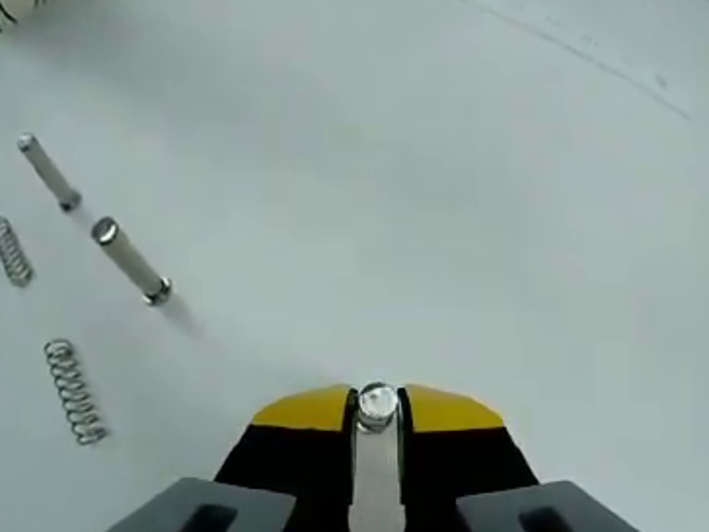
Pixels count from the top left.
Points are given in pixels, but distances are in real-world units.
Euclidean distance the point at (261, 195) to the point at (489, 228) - 12 centimeters
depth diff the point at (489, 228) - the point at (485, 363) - 3 centimeters
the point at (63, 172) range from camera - 23 centimeters
